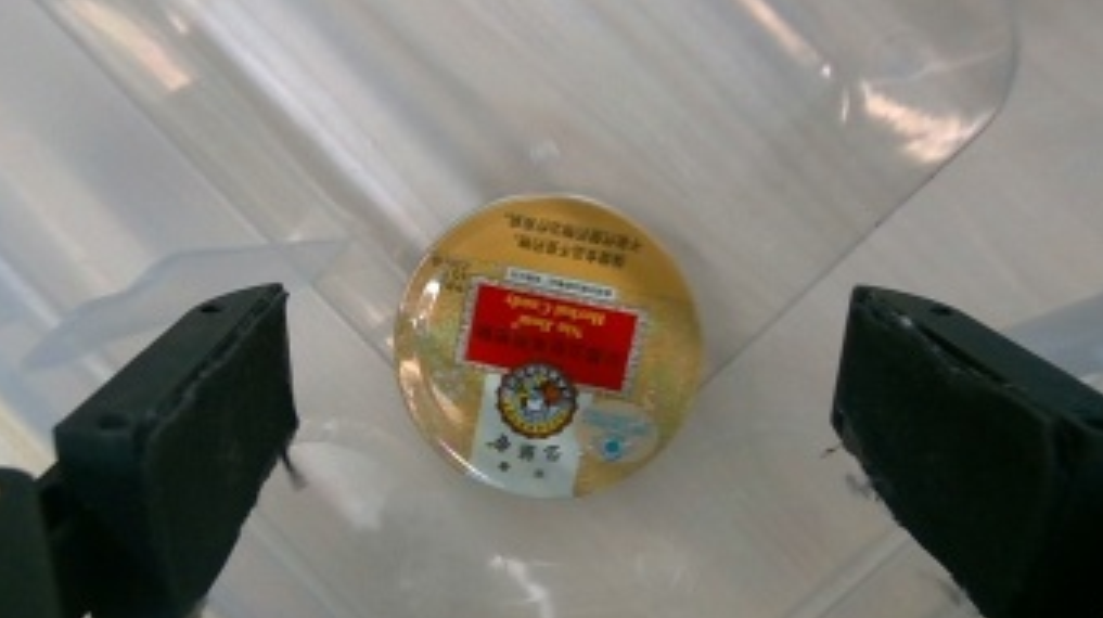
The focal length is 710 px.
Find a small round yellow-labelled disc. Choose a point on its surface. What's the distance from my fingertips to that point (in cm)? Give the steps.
Where the fingertips would meet: pixel (559, 320), depth ≈ 11.2 cm
Small round yellow-labelled disc: pixel (548, 326), depth ≈ 15.3 cm
Ahead = object depth − fingertip depth = 15.3 − 11.2 = 4.1 cm
Right of the fingertips ≈ 0.1 cm
Down from the fingertips ≈ 0.4 cm
Distance = √(ahead² + right² + down²) = √(4.1² + 0.1² + 0.4²) = 4.1 cm
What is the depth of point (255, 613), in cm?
20.0
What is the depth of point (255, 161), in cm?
18.5
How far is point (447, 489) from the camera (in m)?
0.191
